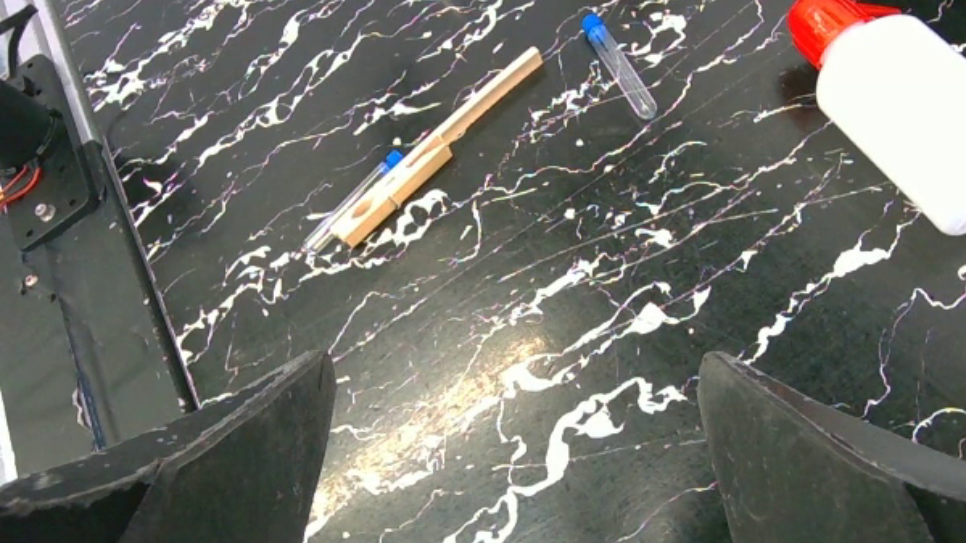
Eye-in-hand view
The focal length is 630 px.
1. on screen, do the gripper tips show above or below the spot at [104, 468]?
Above.
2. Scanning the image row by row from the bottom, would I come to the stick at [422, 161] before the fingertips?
No.
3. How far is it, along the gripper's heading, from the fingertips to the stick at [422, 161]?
0.235 meters.
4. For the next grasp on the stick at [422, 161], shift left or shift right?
Left.
